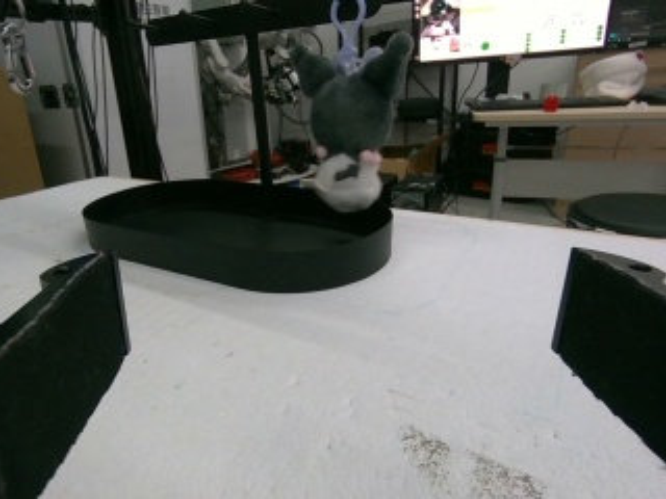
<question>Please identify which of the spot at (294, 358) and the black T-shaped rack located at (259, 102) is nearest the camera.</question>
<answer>the spot at (294, 358)</answer>
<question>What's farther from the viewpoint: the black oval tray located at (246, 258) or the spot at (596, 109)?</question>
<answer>the spot at (596, 109)</answer>
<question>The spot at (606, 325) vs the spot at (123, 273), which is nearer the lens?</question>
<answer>the spot at (606, 325)</answer>
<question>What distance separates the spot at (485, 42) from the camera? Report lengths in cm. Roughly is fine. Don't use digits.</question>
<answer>one hundred fifty-eight centimetres</answer>
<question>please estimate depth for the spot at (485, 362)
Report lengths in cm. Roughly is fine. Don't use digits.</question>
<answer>twenty-two centimetres</answer>
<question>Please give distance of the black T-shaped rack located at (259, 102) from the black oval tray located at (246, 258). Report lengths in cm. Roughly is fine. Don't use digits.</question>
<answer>eighteen centimetres</answer>
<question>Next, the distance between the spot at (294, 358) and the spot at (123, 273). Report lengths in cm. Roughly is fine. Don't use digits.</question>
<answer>eighteen centimetres</answer>
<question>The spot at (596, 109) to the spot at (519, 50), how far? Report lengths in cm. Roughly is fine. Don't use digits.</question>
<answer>thirty-eight centimetres</answer>
